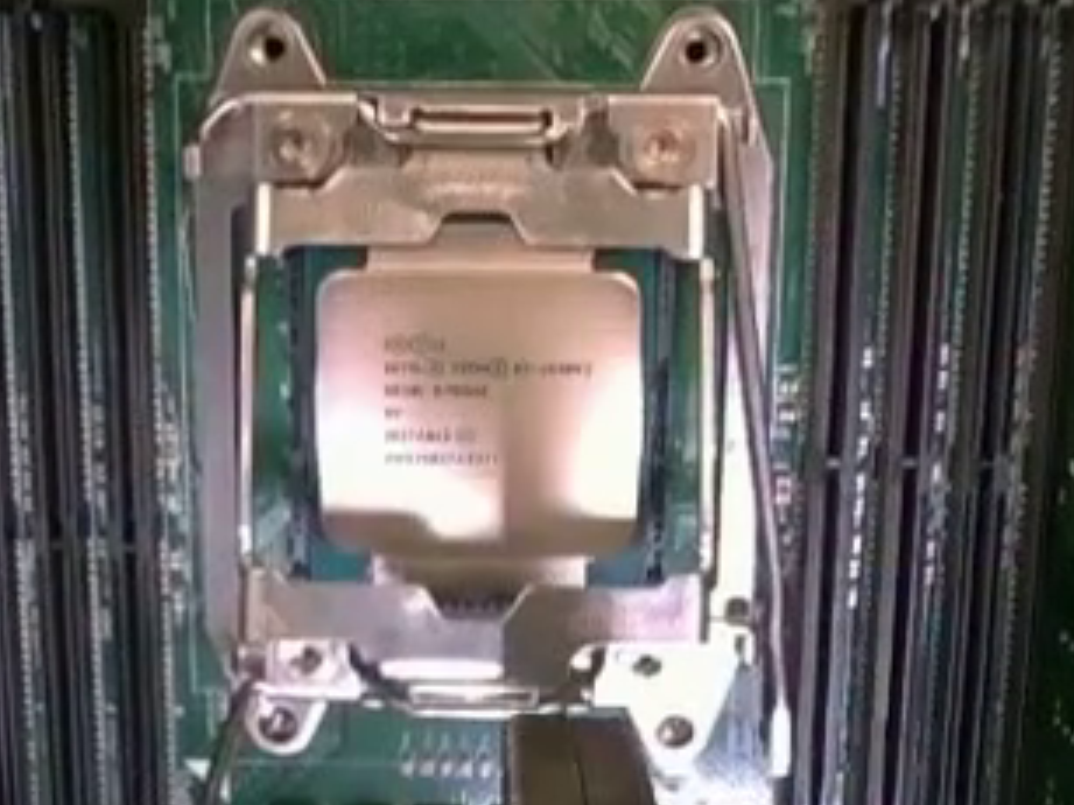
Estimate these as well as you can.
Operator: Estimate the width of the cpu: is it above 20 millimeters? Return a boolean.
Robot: true
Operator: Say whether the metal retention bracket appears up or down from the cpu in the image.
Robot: up
